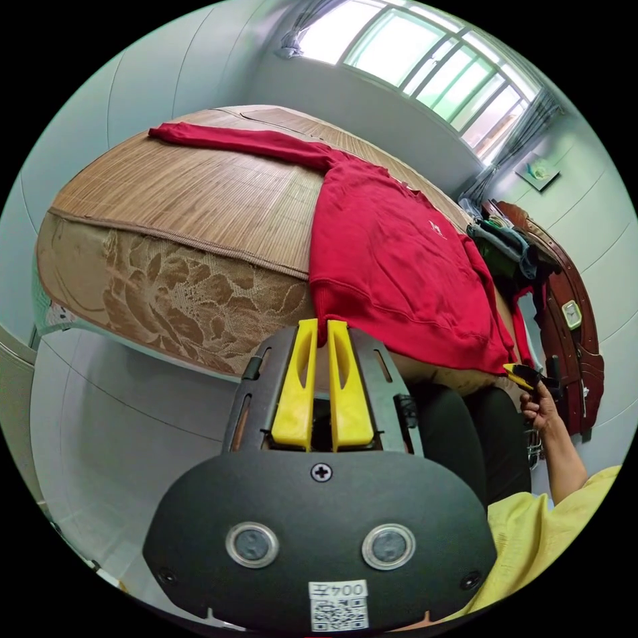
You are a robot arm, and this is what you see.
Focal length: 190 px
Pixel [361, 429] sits 6 cm from the camera.
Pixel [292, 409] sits 7 cm from the camera.
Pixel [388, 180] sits 49 cm from the camera.
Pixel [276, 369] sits 9 cm from the camera.
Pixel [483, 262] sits 45 cm from the camera.
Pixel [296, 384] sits 8 cm from the camera.
